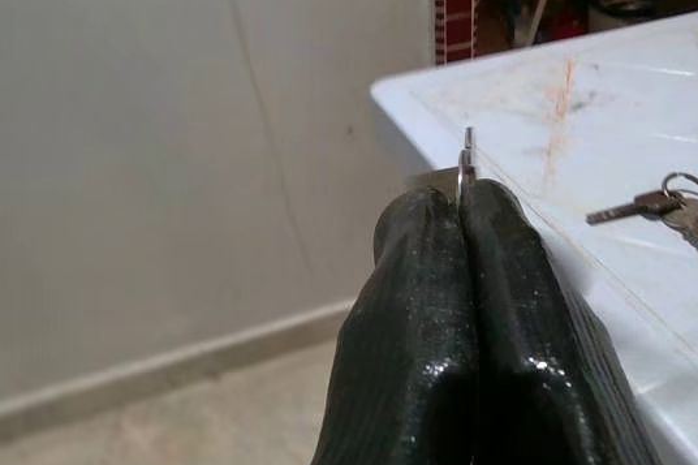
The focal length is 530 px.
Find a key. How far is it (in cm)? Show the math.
Position in the image: (655, 203)
Edge pixels: (598, 211), (679, 200)
Apparent span = √((679 - 598)² + (211 - 200)²) = 82 px
True span ≈ 4.6 cm
Depth = focal length · true span / apparent span = 530 · 4.6 / 82 = 29.7 cm
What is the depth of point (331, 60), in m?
0.853
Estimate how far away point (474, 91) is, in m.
0.425
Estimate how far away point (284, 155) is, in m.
0.890
